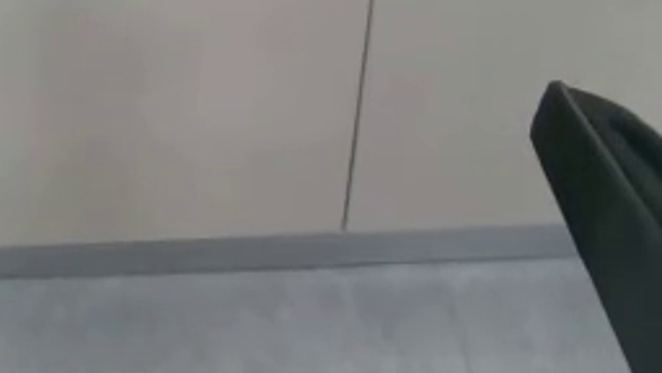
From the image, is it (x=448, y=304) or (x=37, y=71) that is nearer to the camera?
(x=37, y=71)

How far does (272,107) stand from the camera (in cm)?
68.1

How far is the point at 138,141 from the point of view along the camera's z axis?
26.63 inches

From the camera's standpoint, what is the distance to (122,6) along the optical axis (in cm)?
59.1

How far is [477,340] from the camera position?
85.5cm

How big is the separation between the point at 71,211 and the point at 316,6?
27.9 centimetres

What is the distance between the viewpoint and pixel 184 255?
2.778 feet

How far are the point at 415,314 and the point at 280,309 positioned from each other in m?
0.132

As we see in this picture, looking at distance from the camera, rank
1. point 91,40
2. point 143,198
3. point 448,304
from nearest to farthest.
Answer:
point 91,40 < point 143,198 < point 448,304

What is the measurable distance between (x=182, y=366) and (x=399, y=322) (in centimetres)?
21.9

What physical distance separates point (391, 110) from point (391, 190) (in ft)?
0.298

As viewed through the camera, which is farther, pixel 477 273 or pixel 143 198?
pixel 477 273

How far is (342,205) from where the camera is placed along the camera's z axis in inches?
30.37

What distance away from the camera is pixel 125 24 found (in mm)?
601

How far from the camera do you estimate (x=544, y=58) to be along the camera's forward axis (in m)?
0.696

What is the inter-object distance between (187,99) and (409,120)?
0.185m

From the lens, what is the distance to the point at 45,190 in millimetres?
692

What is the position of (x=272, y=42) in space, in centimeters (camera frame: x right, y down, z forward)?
(-4.6, -10.8, 63.8)

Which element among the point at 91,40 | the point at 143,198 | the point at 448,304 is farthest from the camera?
the point at 448,304

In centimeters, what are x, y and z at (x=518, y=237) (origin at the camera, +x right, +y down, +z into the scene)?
(18.4, 5.1, 91.9)

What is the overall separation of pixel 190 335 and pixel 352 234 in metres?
0.193

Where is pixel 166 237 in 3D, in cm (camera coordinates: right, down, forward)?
(-15.1, 4.6, 75.4)
